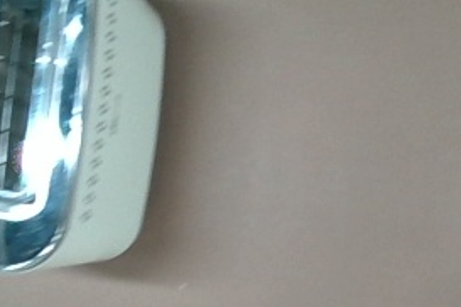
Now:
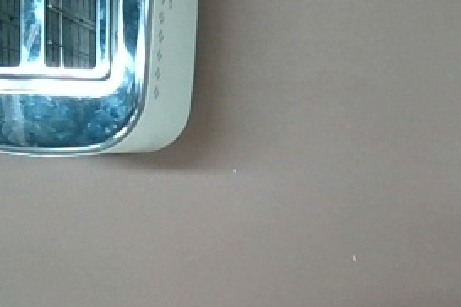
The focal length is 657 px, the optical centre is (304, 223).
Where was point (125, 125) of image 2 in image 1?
[48, 247]
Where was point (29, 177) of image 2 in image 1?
out of view
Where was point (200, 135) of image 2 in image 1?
[153, 249]
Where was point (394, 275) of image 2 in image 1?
out of view
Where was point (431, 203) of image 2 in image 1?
out of view
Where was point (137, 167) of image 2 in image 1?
[83, 277]
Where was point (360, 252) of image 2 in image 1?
out of view
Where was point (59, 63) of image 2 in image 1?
out of view
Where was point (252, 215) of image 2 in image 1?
out of view
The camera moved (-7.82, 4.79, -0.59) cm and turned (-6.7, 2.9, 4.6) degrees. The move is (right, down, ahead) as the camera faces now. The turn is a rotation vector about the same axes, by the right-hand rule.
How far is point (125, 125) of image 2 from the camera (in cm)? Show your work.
Match in image 1: (48, 247)
Lens distortion: small
Without the rotation = (48, 247) rotated by (6.7, -2.9, -4.6) degrees = (8, 192)
Parallax in x = 8 - 125 = -117 px
Pixels from centre = 8 - 304 = -296 px
Depth = (focal length · move right - pixels from centre · move ahead) / parallax = (657 · (-7.82) - (-296) · (-0.59)) / (-117) = (-5137.74 - 174.64) / (-117) = -5312.38 / (-117) = 45.4 cm
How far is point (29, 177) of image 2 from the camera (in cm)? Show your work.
Match in image 1: out of view, so can't triangulate
Depth by eye ≈ 62.9 cm
